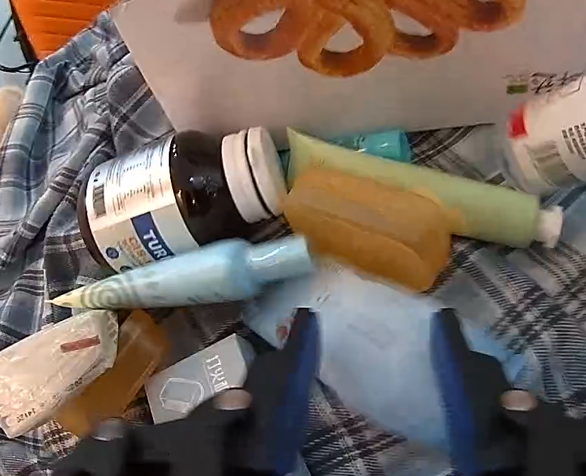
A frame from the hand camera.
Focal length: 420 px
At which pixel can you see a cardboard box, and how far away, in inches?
(x=375, y=22), 5.4 inches
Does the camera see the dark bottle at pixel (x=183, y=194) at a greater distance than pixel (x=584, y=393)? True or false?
true
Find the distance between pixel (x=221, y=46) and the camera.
6.0 inches
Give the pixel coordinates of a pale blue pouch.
(x=375, y=352)
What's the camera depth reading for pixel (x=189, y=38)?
5.9 inches
